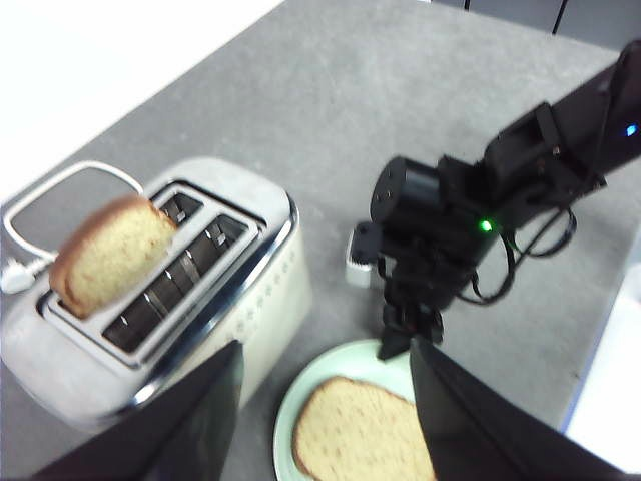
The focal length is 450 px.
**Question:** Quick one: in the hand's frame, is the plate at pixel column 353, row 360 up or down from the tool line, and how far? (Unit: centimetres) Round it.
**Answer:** 23 down

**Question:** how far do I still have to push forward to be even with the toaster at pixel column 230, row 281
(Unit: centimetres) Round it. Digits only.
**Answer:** 23

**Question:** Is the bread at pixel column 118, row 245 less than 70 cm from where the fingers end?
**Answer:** yes

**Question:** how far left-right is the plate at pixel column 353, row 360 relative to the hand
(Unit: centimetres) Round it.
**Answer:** 3 right

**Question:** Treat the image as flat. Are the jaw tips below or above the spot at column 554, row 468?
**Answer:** above

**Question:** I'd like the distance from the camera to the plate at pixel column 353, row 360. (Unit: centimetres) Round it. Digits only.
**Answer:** 51

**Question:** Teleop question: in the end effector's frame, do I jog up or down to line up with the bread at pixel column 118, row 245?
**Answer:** down

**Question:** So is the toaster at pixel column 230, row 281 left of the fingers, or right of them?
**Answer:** left

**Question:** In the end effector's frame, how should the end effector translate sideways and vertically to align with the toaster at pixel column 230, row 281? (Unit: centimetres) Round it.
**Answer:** 8 left / 9 down

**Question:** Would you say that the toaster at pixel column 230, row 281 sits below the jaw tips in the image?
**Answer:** no

